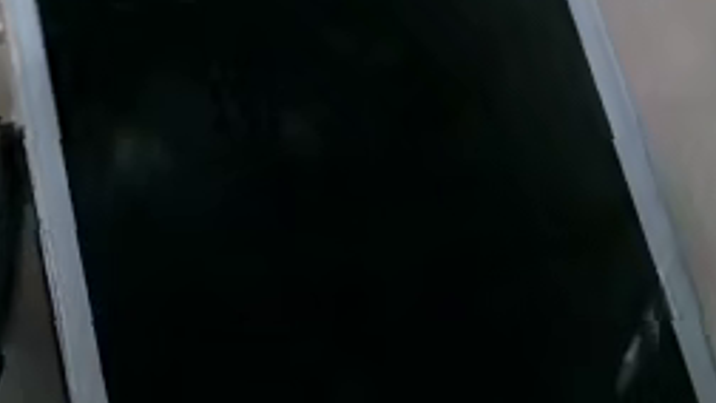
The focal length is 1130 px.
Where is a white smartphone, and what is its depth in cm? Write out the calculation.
Pixel: (367, 236)
Endpoints: (59, 315), (664, 211)
Size in the image = sqrt((664 - 59)^2 + (315 - 211)^2) = 614 px
Actual size ≈ 5.3 cm
Distance = focal length * actual size / size in the image = 1130 * 5.3 / 614 = 9.8 cm
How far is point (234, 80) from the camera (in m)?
0.094
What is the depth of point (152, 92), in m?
0.096
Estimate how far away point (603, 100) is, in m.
0.101
